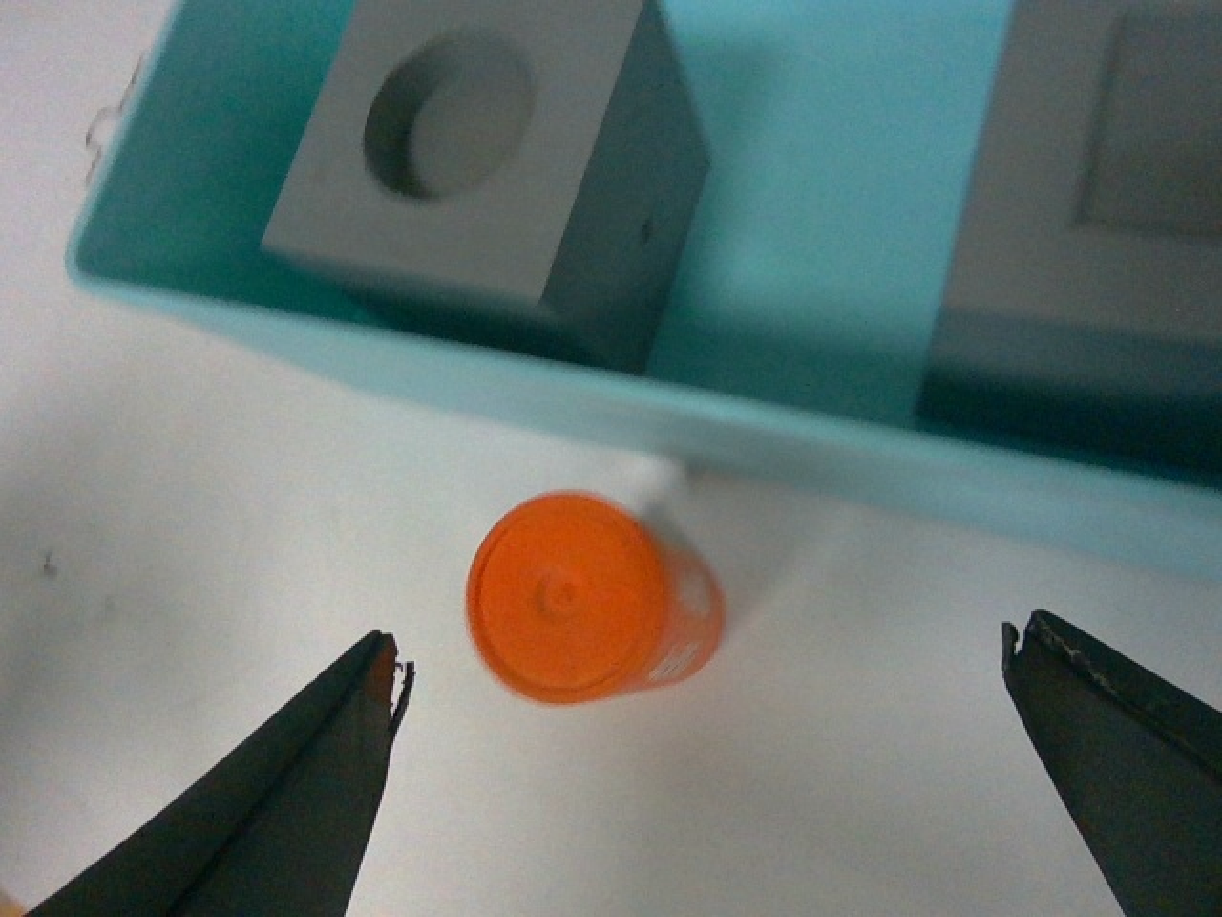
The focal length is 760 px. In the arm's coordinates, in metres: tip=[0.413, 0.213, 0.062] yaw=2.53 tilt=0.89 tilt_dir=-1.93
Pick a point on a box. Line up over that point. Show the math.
Box: at (842, 106)
Going straight down, the gripper lands at: (772, 688)
Error right in the image ≈ 0.036 m
Error up in the image ≈ 0.193 m
Image right, in the arm's axes = (cos(yaw), sin(yaw)) = (cos(2.53), sin(2.53)) = (-0.819, 0.574)
Image up, in the arm's axes = (-sin(yaw), cos(yaw)) = (-0.574, -0.819)
Move = error right · image right + error up · image up = 0.036 · (-0.819, 0.574) + 0.193 · (-0.574, -0.819) = (-0.140, -0.137) m
Target = tip + move = (0.413, 0.213) + (-0.140, -0.137) = (0.273, 0.076) m
Distance to move = √((-0.140)² + (-0.137)²) = 0.196 m
Lined up to begin with (within 0.02 m)? 0.196 ≥ 0.02, so no
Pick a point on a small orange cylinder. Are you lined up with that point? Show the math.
Small orange cylinder: at (587, 610)
Going straight down, the gripper lands at: (772, 688)
Error right in the image ≈ -0.032 m
Error up in the image ≈ 0.012 m
Image right, in the arm's axes = (cos(yaw), sin(yaw)) = (cos(2.53), sin(2.53)) = (-0.819, 0.574)
Image up, in the arm's axes = (-sin(yaw), cos(yaw)) = (-0.574, -0.819)
Move = error right · image right + error up · image up = -0.032 · (-0.819, 0.574) + 0.012 · (-0.574, -0.819) = (0.019, -0.028) m
Target = tip + move = (0.413, 0.213) + (0.019, -0.028) = (0.432, 0.185) m
Distance to move = √(0.019² + (-0.028)²) = 0.034 m
Lined up (within 0.02 m)? 0.034 ≥ 0.02, so no
